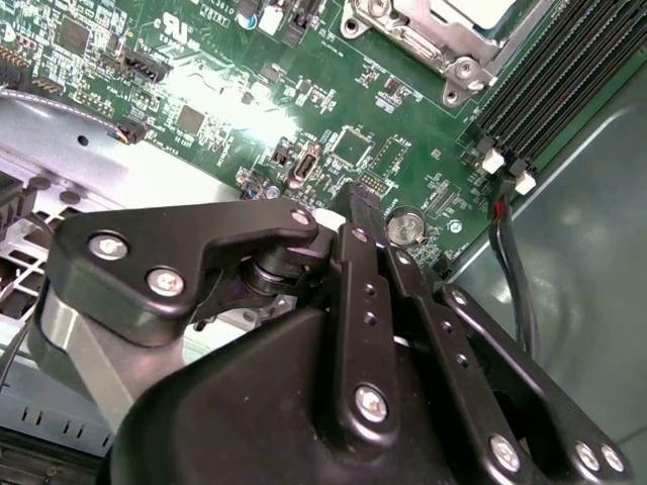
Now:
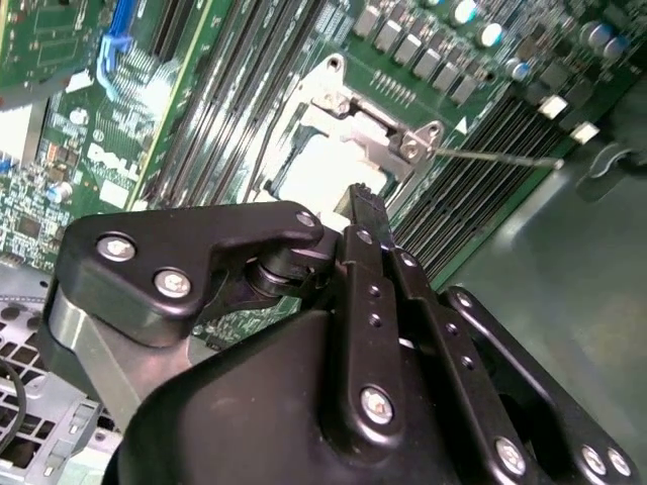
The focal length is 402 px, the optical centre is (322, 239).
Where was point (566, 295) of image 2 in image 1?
out of view
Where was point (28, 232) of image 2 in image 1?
[72, 45]
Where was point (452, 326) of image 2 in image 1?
on the gripper
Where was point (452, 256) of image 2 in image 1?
[610, 75]
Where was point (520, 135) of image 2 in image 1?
out of view
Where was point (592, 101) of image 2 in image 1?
out of view
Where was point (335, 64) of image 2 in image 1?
out of view
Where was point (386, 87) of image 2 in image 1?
out of view
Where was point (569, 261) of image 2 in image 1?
out of view
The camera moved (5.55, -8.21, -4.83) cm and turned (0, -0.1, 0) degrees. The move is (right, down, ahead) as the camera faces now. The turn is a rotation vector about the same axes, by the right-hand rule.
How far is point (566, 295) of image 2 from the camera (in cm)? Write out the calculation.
Match in image 1: out of view, so can't triangulate
Depth ≈ 16.2 cm
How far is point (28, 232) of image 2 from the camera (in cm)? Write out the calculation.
Match in image 1: (72, 45)
Lens distortion: small
With the camera's turn undone = (72, 45) rotated by (0, 0.1, 0) degrees = (73, 45)
Parallax in y = 45 − 232 = -187 px
Pixels from centre = 45 − 239 = -194 px
Depth = (focal length × move down − pixels from centre × move ahead) / parallax = (402 × (-8.21) − (-194) × (-4.83)) / (-187) = (-3300.42 − 937.02) / (-187) = -4237.44 / (-187) = 22.7 cm
